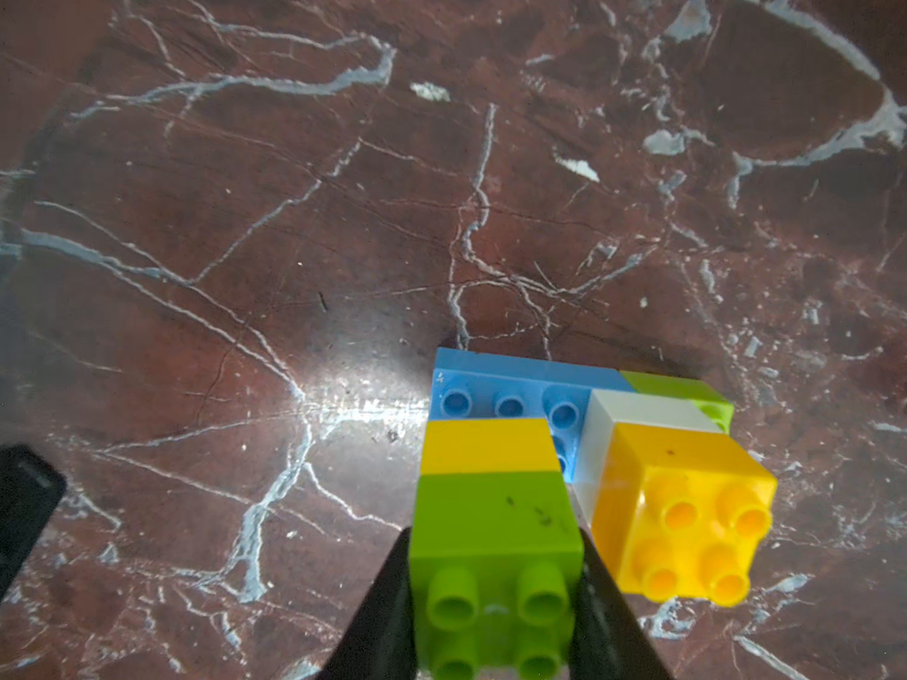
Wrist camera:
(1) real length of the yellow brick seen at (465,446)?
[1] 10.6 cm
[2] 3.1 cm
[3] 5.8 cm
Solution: 2
